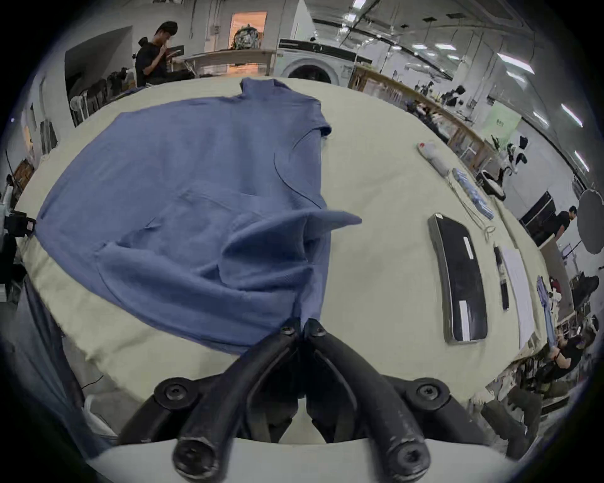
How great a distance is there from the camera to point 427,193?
236mm

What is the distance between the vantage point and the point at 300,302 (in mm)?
117

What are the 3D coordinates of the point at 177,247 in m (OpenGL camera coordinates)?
(-0.104, -0.005, -0.127)

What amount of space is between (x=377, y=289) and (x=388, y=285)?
0.040 feet

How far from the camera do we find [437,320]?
4.99 inches

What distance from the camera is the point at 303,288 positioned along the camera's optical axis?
0.406 feet

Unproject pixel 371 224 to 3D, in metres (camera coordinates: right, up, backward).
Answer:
(0.071, 0.017, -0.174)

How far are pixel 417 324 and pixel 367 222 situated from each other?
0.363 ft

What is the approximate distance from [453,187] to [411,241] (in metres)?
0.256

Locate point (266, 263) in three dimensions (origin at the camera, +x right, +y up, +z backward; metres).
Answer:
(-0.026, -0.016, -0.129)

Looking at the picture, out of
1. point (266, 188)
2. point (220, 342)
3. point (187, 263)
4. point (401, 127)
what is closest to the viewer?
point (220, 342)

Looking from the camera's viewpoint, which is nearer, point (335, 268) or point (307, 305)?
point (307, 305)

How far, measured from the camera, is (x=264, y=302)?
4.32 inches

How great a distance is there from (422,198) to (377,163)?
0.292 feet

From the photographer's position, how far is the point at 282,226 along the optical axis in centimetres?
11.3

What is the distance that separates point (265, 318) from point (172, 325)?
0.069 m

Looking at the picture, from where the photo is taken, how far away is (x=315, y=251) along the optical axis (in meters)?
0.146

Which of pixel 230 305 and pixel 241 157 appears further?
pixel 241 157

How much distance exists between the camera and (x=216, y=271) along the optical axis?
12.0 cm

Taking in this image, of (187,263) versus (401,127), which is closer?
(187,263)

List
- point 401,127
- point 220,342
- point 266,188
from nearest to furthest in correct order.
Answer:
point 220,342 → point 266,188 → point 401,127

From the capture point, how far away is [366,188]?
8.10 inches

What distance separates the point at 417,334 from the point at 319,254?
0.113m
